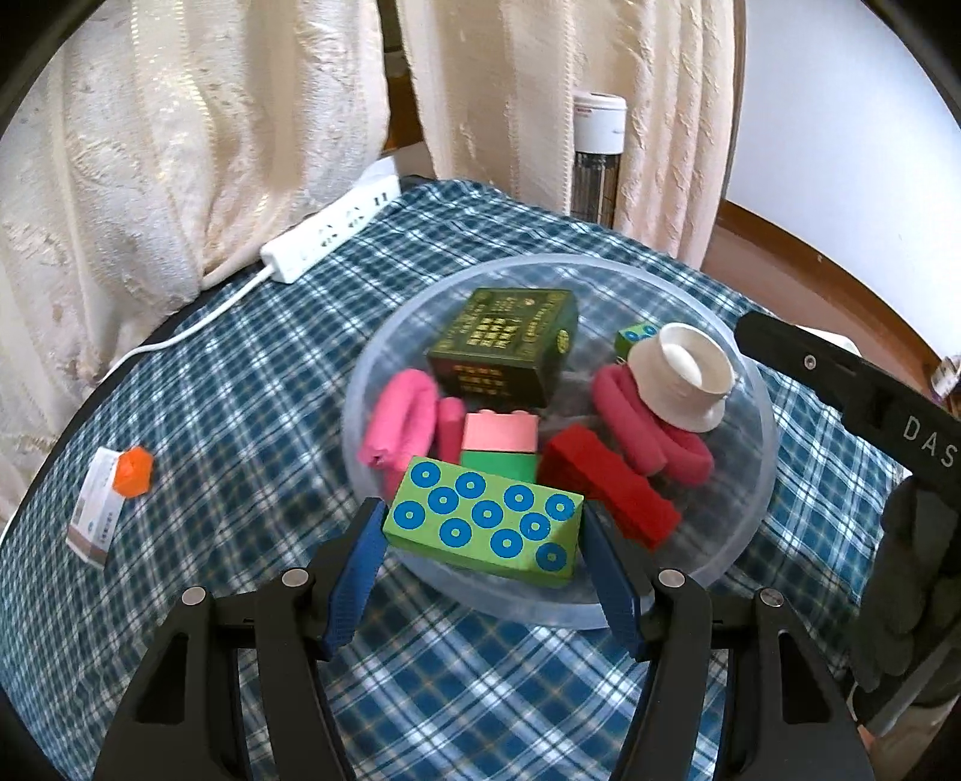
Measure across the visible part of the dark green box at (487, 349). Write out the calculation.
True size ≈ 7.5 cm
Opposite edges: (429, 348), (568, 351)
Size in the image = √((568 − 429)² + (351 − 348)²) = 139 px
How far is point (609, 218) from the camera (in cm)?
59.6
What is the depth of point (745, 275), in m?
1.462
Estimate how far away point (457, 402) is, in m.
0.194
